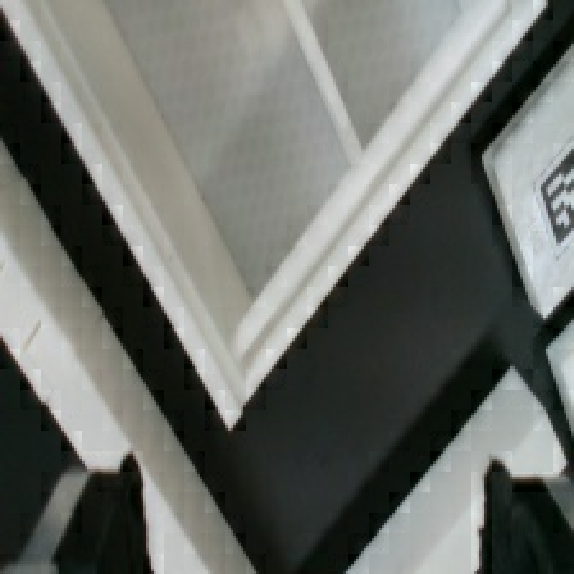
What's the camera depth reading for point column 21, row 454? No need to be exact.
Approximately 9 inches.
Answer this for the image: point column 237, row 201 closer to the camera than point column 129, row 129? Reply YES or NO.
NO
how far between point column 144, row 301 and point column 295, row 221
No need to be exact.
Straight line: 3 inches.
